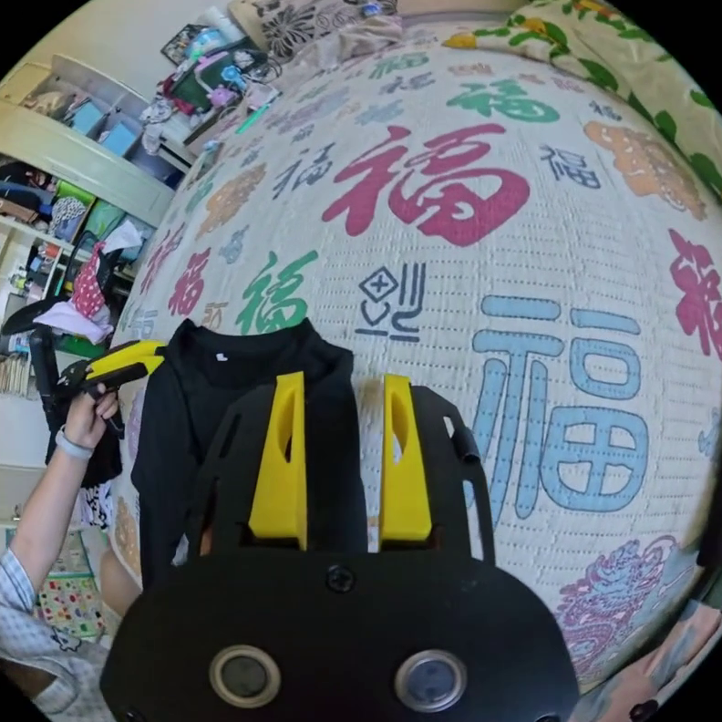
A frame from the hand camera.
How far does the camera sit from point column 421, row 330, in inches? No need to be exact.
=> The distance from the camera to point column 421, row 330 is 7 in.
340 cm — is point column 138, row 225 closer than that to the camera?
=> Yes
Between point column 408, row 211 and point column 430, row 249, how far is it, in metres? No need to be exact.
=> Straight-line distance, point column 430, row 249 to point column 408, row 211: 0.05 m.
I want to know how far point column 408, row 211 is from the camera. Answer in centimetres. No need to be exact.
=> The distance between the lens and point column 408, row 211 is 20 cm.
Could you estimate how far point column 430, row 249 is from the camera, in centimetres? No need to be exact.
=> From the viewpoint of this photo, point column 430, row 249 is 18 cm away.
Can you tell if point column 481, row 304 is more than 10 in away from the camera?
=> No
